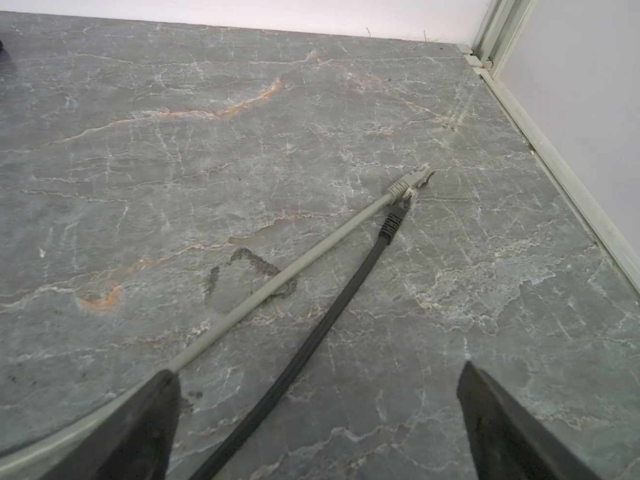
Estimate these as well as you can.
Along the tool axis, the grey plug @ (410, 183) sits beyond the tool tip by six inches.
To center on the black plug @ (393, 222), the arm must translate right.
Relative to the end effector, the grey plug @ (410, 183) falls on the right.
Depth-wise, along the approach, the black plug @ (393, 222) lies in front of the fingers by five inches.
